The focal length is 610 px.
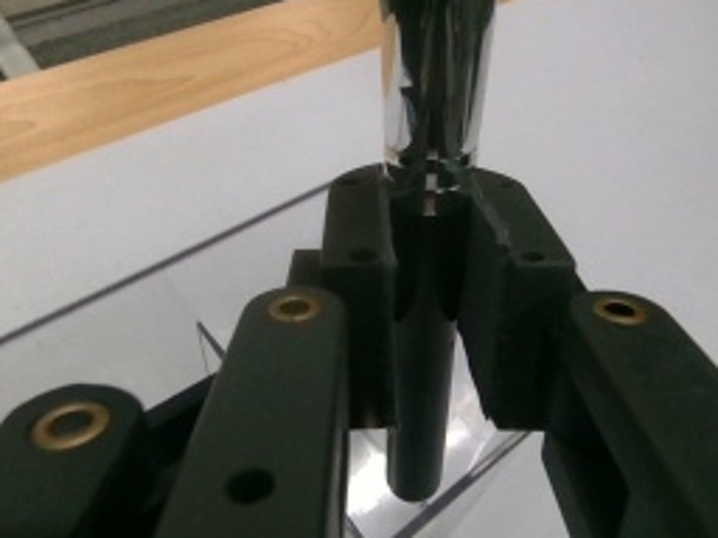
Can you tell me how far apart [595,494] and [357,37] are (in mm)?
365

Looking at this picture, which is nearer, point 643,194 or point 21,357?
point 21,357

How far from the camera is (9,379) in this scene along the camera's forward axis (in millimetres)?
160

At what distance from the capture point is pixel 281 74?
1.178 ft

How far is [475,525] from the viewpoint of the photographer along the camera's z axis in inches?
7.28

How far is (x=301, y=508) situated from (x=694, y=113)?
14.32 inches

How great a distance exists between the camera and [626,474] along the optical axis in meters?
0.06

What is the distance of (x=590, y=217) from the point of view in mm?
278

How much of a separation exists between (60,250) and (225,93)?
0.472 feet

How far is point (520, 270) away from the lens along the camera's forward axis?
8.3 cm

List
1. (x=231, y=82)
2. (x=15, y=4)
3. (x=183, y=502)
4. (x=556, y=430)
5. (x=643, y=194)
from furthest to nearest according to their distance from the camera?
1. (x=15, y=4)
2. (x=231, y=82)
3. (x=643, y=194)
4. (x=556, y=430)
5. (x=183, y=502)

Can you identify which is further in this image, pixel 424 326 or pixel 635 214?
pixel 635 214

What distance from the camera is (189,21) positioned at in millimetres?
1595

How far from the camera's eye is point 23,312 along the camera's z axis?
219mm

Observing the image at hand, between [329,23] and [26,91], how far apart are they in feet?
0.60

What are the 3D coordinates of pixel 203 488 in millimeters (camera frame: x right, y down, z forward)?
(-14, 19, 54)

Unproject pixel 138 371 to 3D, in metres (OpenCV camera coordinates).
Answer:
(-0.064, 0.030, 0.181)

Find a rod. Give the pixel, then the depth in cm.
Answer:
[430, 149], 9.9 cm
